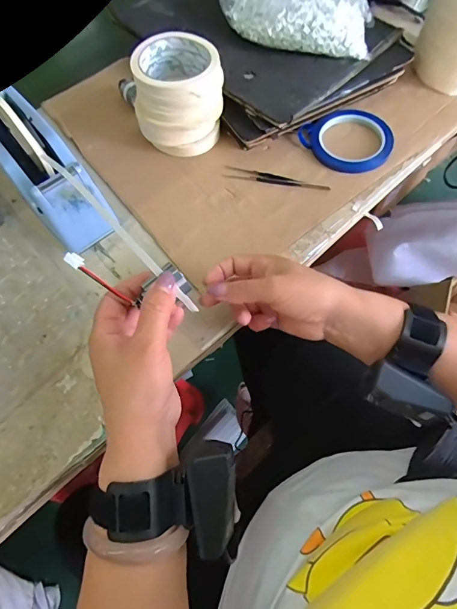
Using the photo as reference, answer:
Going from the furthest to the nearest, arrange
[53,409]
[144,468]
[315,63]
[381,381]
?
[315,63] → [53,409] → [381,381] → [144,468]

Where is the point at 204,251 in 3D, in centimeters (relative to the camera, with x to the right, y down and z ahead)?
(-2.8, -6.2, 42.8)

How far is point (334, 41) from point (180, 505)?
52.7 cm

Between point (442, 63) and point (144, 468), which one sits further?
point (442, 63)

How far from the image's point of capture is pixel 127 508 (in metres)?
0.23

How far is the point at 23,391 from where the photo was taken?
1.216 ft

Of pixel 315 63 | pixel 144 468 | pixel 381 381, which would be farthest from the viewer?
pixel 315 63

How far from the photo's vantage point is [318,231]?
0.43 meters

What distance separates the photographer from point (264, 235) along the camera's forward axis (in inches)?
16.89

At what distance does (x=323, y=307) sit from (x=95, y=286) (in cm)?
25.3

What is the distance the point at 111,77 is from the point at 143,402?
50.0 cm

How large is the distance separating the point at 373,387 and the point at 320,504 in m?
0.13

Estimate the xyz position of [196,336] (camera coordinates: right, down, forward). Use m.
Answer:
(-0.034, 0.033, 0.385)

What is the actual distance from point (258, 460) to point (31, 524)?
1.973 ft

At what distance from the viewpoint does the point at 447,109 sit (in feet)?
1.60

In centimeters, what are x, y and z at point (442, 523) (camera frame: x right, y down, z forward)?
(12.3, 12.6, 21.2)

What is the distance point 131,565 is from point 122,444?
7.6 cm

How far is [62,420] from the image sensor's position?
14.13 inches

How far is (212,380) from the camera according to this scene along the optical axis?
43.06 inches

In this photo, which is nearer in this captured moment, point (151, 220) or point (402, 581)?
point (402, 581)

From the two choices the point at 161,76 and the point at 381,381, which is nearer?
the point at 381,381

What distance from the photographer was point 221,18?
50.8 cm

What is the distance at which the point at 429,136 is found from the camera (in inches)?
18.67
